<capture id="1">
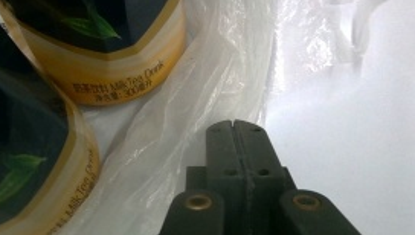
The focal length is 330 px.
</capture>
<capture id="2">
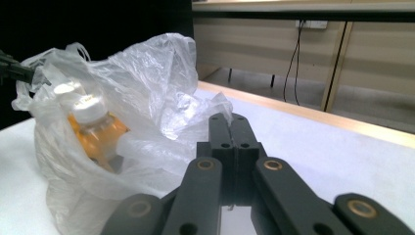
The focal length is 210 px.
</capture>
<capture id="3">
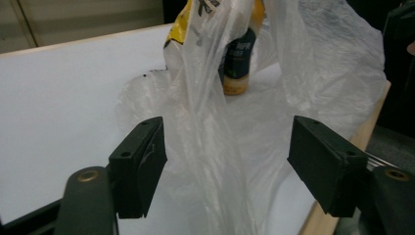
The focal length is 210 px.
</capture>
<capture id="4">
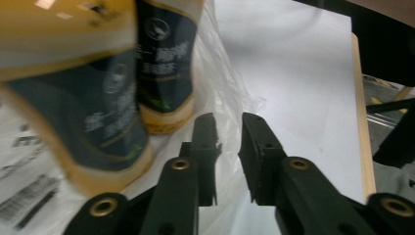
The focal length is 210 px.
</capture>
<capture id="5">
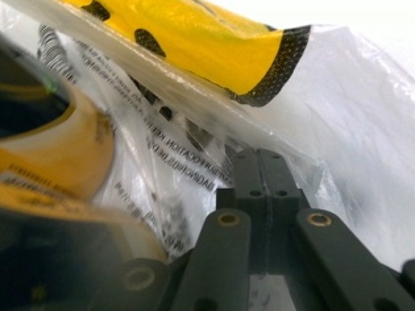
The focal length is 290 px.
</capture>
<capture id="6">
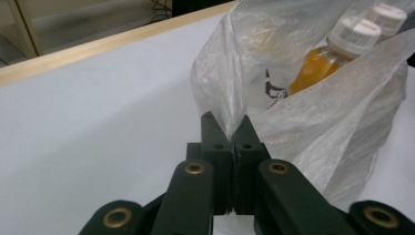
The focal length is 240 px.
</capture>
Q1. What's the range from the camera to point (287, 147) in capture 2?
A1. approximately 358 millimetres

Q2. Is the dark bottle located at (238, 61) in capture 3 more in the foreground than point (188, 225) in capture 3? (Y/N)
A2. N

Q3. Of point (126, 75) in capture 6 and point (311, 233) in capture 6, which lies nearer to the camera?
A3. point (311, 233) in capture 6

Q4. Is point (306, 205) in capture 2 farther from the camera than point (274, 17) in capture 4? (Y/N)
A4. N

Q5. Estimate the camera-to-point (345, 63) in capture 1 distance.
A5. approximately 139 millimetres

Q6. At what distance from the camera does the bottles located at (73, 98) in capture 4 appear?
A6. approximately 75 millimetres

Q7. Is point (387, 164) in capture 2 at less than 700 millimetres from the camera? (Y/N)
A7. Y

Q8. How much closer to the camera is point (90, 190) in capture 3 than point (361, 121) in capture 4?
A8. 175 millimetres

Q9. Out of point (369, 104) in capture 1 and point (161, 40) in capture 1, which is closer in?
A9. point (161, 40) in capture 1

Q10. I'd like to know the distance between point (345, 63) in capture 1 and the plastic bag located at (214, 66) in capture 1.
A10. approximately 60 millimetres

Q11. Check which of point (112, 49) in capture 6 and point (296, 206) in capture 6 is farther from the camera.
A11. point (112, 49) in capture 6

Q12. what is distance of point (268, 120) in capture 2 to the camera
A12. approximately 424 millimetres

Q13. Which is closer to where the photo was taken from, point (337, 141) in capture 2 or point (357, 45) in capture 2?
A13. point (337, 141) in capture 2

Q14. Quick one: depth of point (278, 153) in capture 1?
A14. approximately 119 millimetres

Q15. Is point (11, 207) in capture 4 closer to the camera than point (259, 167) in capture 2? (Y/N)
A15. N

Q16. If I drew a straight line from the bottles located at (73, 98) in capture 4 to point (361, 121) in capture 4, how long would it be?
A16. approximately 270 millimetres

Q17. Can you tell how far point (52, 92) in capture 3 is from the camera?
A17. approximately 303 millimetres

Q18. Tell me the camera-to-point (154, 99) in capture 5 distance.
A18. approximately 124 millimetres

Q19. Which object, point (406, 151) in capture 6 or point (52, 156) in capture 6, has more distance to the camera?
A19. point (406, 151) in capture 6

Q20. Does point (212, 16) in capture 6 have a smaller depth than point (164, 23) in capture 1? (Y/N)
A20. N

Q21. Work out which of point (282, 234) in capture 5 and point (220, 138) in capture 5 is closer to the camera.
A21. point (282, 234) in capture 5

